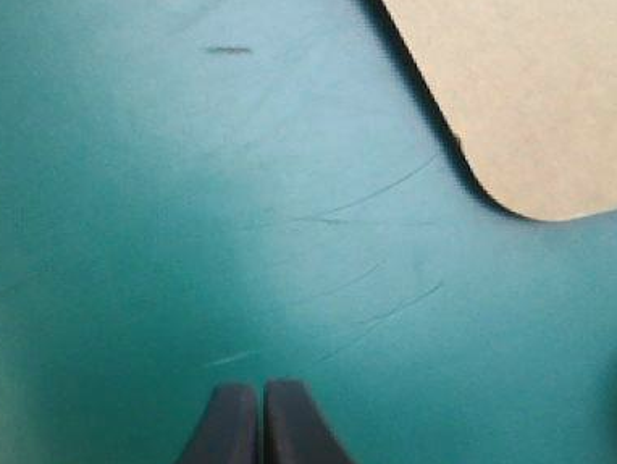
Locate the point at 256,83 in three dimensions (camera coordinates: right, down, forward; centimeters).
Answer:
(-1.1, -3.1, 16.3)

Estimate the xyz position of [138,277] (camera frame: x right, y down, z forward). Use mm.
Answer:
(-35, 9, 161)

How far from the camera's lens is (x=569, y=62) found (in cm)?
17.1

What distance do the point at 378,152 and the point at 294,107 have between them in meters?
0.020

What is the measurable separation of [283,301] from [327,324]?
1.0cm

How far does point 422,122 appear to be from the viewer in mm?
169

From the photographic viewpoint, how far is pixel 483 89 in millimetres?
169

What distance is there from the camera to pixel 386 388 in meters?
0.170

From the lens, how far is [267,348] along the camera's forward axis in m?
0.166

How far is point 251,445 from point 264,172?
78 mm

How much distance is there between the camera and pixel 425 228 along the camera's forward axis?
170 millimetres

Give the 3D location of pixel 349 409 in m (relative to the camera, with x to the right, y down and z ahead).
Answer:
(0.009, 0.037, 0.169)

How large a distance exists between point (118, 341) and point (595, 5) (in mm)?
120

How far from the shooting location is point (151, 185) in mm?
161

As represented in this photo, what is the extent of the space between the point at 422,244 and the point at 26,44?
0.296ft

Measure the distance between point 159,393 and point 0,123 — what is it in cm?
6.3

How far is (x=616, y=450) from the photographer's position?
177mm

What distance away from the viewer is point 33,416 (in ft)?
0.521
